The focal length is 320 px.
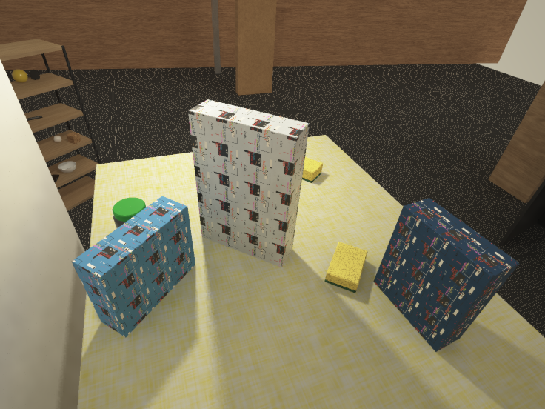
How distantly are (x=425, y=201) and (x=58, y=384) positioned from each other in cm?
86.3

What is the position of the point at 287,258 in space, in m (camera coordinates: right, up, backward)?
(0.033, -0.120, -0.703)

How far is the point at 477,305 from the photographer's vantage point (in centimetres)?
49.1

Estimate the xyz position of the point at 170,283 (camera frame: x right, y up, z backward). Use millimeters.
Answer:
(-195, -151, -612)

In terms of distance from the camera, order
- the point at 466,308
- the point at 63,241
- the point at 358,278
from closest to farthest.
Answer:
the point at 466,308
the point at 358,278
the point at 63,241

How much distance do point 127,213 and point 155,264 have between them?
117 millimetres

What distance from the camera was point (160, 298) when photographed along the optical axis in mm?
598

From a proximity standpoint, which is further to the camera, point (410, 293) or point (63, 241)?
point (63, 241)

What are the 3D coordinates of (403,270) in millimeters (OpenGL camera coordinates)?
(236, -118, -578)

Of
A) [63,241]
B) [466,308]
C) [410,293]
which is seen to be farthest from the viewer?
[63,241]

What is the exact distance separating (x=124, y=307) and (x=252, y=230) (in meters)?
0.268

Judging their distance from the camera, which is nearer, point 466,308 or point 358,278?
point 466,308

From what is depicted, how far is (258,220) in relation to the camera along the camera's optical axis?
2.070 feet

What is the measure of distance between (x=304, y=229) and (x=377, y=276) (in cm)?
20.5

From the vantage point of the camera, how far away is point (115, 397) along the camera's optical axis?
47.2 centimetres

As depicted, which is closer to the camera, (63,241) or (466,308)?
(466,308)

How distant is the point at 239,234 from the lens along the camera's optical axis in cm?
67.9

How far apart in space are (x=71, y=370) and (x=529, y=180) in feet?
8.061

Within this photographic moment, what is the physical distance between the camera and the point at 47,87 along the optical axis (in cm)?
143.9

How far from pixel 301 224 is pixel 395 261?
0.862 ft

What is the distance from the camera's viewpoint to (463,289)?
0.474m

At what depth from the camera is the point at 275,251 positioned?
66.1cm

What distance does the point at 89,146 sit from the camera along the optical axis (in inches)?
89.77
